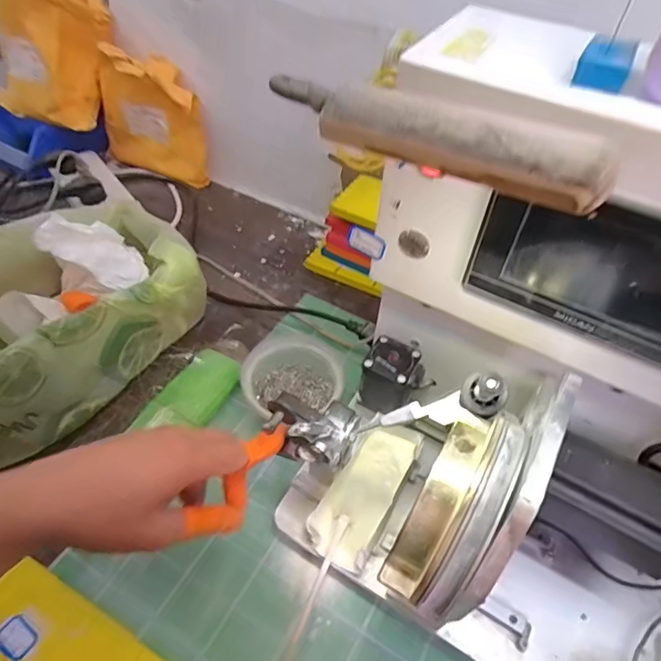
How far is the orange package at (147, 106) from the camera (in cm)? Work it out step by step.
Opposite edges: (101, 43), (207, 185)
Real size ≈ 26.3 cm
Size in the image = √((207 − 101)² + (185 − 43)²) = 177 px
Focal length ≈ 490 px
Depth = focal length × real size / size in the image = 490 × 26.3 / 177 = 72.8 cm
